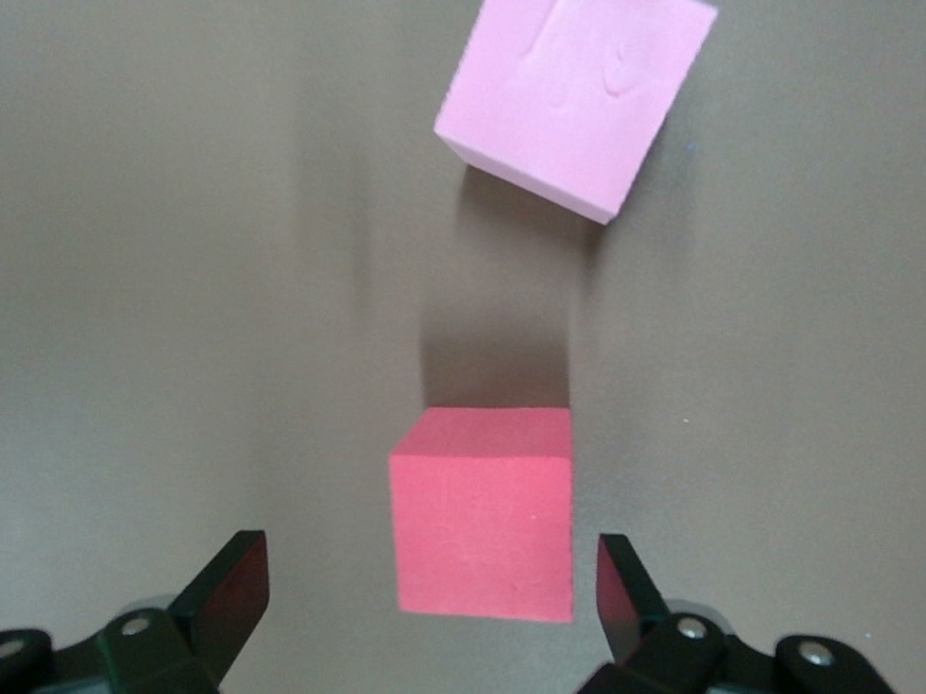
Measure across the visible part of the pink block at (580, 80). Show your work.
True size: about 6.2 cm
Endpoints: (472, 31), (664, 119)
Size in the image = sqrt((664 - 472)^2 + (119 - 31)^2) = 211 px
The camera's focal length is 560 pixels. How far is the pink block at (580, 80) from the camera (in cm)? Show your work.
Depth = focal length * true size / size in the image = 560 * 6.2 / 211 = 16.5 cm
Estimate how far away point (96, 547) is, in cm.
29.1
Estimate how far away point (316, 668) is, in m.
0.281
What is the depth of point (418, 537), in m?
0.194
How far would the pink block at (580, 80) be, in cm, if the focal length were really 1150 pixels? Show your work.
Depth = focal length * true size / size in the image = 1150 * 6.2 / 211 = 33.8 cm
